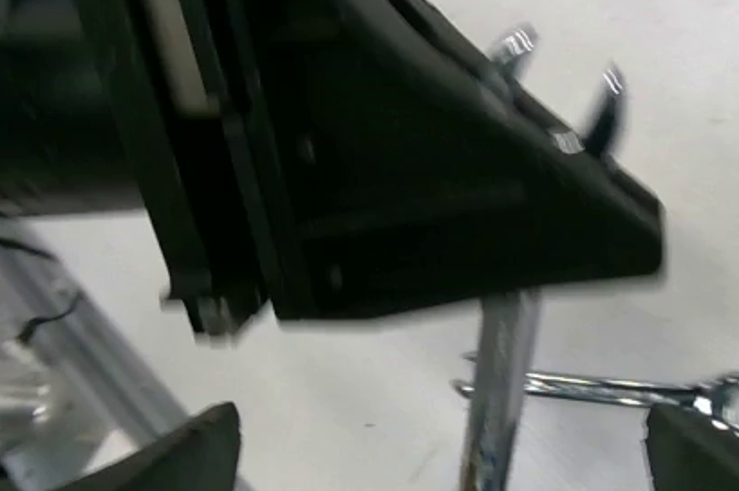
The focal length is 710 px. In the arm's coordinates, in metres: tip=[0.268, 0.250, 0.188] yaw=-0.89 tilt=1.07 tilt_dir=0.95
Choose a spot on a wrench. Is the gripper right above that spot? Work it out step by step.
Wrench: at (712, 398)
Going straight down, the gripper lands at: (517, 424)
Offset right in the image ≈ 0.033 m
Offset up in the image ≈ 0.012 m
Image right, in the arm's axes = (cos(yaw), sin(yaw)) = (cos(-0.89), sin(-0.89)) = (0.629, -0.777)
Image up, in the arm's axes = (-sin(yaw), cos(yaw)) = (0.777, 0.629)
Move = offset right × image right + offset up × image up = 0.033 × (0.629, -0.777) + 0.012 × (0.777, 0.629) = (0.030, -0.018) m
Target = tip + move = (0.268, 0.250) + (0.030, -0.018) = (0.298, 0.232) m
Length of the move = √(0.030² + (-0.018)²) = 0.035 m
Lined up (within 0.02 m)? 0.035 ≥ 0.02, so no
